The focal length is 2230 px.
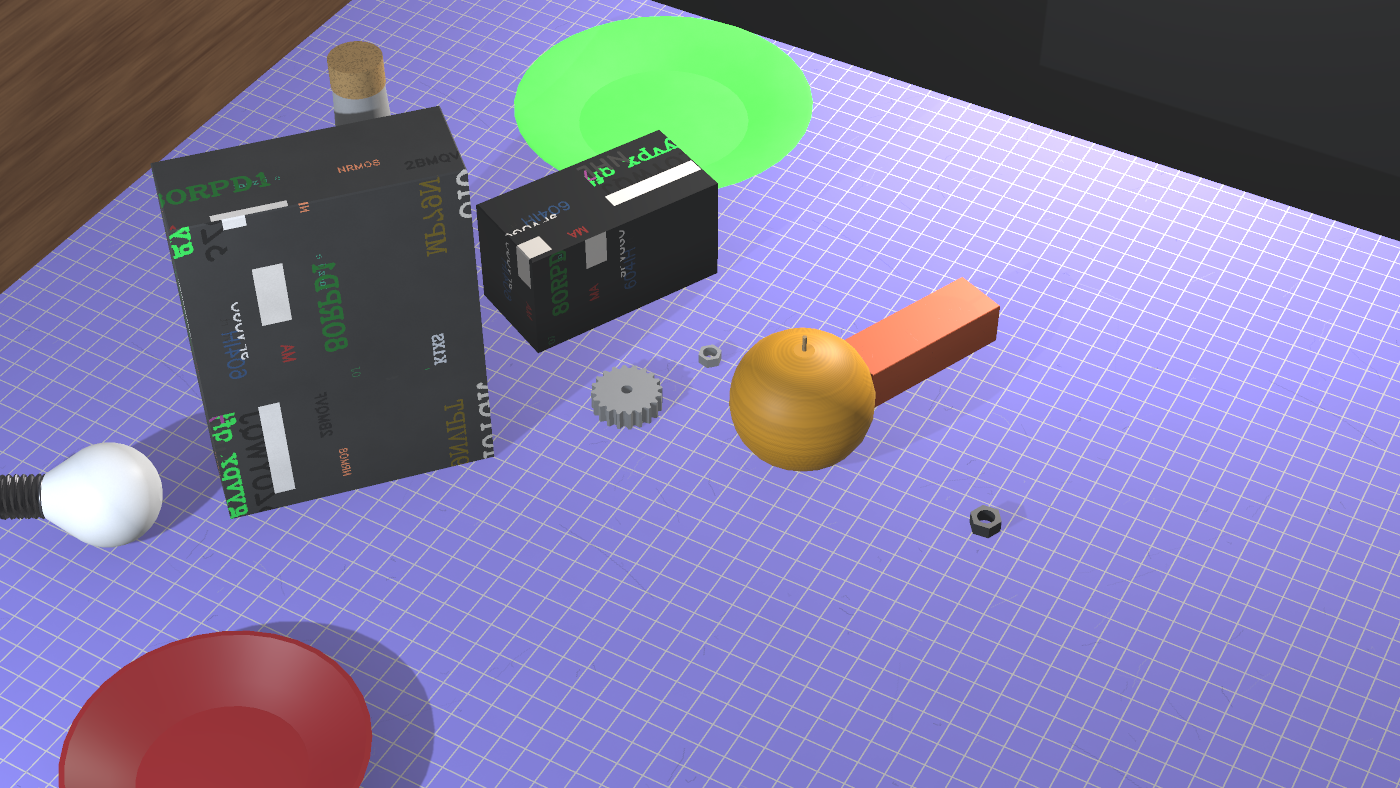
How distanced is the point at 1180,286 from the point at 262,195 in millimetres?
596

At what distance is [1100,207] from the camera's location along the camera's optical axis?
147.1 cm

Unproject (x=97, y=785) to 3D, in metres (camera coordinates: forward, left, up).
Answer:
(1.120, 0.303, -0.197)

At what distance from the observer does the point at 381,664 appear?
1.194m

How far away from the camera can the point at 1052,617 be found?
1.217 metres

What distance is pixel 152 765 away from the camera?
3.745ft

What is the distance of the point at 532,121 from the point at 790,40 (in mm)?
329

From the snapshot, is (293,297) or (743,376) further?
(743,376)

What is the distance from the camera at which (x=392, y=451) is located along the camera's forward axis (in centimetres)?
127.5

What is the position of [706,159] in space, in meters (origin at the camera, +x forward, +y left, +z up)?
(1.502, -0.004, 0.158)

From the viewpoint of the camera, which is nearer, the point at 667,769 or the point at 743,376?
the point at 667,769

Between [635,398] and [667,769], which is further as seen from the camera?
[635,398]

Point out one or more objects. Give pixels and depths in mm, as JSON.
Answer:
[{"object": "block", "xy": [926, 337], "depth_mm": 1337}, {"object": "plate", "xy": [667, 89], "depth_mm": 1559}]

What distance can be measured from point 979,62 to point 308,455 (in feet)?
2.206

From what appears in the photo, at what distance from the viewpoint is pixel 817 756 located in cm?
115.0

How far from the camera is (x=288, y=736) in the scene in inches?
45.46

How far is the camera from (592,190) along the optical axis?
1.366m

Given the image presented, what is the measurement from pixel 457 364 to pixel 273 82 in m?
0.418
